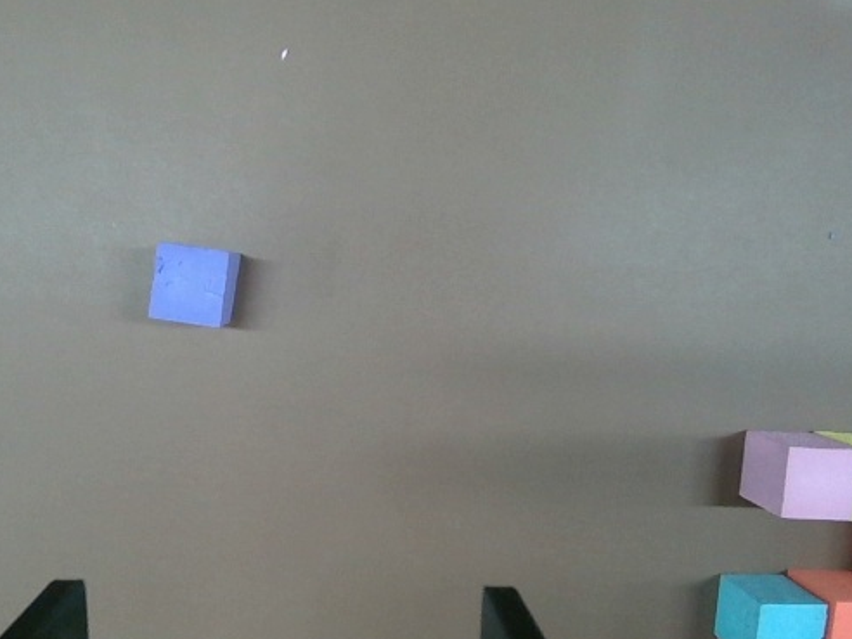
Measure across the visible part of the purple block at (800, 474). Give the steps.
True size ≈ 7.6 cm
Edges: (795, 519), (805, 432)
Apparent size = √((805 − 795)² + (519 − 432)²) = 88 px
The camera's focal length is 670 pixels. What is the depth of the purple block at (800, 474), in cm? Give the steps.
Depth = focal length × true size ÷ apparent size = 670 × 7.6 ÷ 88 = 57.9 cm
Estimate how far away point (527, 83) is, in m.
0.570
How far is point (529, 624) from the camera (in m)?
0.131
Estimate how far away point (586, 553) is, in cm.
62.6
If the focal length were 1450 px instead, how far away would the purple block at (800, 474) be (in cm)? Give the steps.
Depth = focal length × true size ÷ apparent size = 1450 × 7.6 ÷ 88 = 125.2 cm
